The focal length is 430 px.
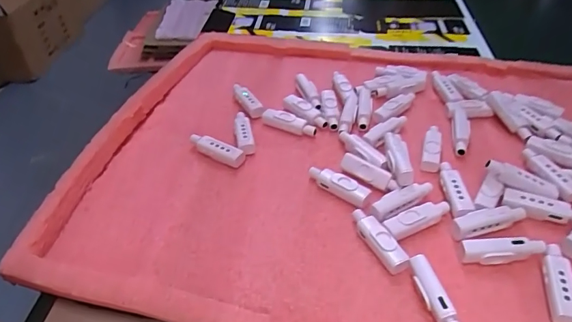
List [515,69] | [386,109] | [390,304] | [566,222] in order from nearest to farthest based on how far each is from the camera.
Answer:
[390,304] → [566,222] → [386,109] → [515,69]

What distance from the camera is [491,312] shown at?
0.893 feet

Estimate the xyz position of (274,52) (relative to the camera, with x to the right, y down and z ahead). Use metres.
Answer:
(-0.014, -0.135, 0.534)

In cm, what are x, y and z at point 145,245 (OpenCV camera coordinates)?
(-10.2, 6.2, 31.2)

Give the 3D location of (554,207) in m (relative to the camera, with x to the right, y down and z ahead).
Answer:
(0.203, 0.035, 0.325)

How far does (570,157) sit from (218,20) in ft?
1.82

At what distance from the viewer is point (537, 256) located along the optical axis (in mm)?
297

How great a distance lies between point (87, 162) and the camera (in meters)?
0.37

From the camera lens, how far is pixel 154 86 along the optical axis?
45.3 centimetres

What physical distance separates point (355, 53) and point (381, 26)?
6.25 inches

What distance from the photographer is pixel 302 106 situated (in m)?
0.43

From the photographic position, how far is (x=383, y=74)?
18.97 inches

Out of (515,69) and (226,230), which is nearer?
(226,230)

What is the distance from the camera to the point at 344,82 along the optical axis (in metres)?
0.47

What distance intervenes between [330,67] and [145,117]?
24.1 cm

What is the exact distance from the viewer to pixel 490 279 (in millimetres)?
291

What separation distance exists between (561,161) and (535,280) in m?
0.13

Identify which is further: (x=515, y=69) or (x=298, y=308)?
(x=515, y=69)

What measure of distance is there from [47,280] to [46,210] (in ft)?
0.23

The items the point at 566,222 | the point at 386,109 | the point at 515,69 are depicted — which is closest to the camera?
the point at 566,222

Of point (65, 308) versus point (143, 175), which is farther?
point (143, 175)

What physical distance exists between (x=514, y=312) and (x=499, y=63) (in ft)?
1.08

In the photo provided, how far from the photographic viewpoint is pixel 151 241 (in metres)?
0.32
